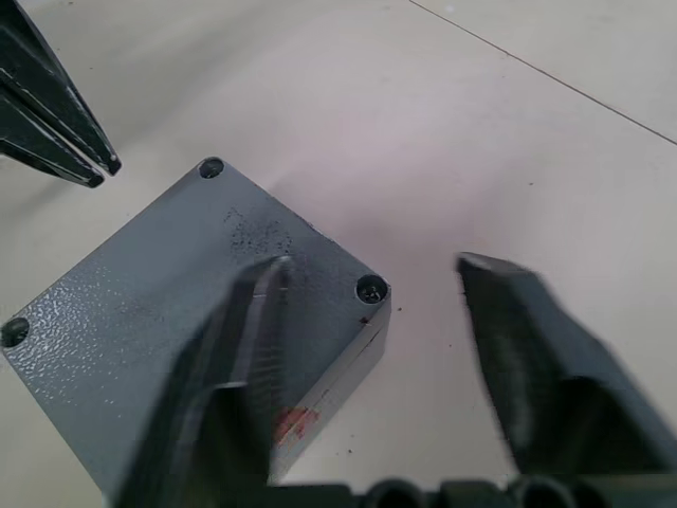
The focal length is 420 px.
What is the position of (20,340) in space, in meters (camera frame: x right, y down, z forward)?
(-0.083, 0.023, 0.106)

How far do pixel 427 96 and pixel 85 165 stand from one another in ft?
0.510

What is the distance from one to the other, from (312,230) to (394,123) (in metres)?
0.108

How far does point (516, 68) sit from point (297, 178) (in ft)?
0.416

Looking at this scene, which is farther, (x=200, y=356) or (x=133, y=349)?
(x=133, y=349)

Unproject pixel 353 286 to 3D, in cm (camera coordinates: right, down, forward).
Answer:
(0.4, 0.8, 10.0)

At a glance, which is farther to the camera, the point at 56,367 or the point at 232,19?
the point at 232,19

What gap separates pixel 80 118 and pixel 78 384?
74mm

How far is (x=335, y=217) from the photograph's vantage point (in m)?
0.175

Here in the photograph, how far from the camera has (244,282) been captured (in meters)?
0.097

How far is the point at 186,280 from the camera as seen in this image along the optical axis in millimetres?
108

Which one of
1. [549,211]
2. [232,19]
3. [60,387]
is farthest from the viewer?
[232,19]

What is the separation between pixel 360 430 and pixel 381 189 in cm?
9.9

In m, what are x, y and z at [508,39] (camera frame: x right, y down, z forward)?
(0.092, -0.114, 0.220)

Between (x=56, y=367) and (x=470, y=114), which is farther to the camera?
(x=470, y=114)

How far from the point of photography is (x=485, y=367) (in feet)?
0.293

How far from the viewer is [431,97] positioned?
20.5 centimetres

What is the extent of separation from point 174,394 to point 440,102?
18.6 centimetres

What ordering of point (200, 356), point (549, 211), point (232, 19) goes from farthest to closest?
1. point (232, 19)
2. point (549, 211)
3. point (200, 356)

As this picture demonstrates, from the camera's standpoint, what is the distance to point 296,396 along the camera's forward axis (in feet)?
0.293

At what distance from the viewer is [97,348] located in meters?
0.102

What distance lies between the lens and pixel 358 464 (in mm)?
123

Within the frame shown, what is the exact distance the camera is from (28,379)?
10.0 centimetres
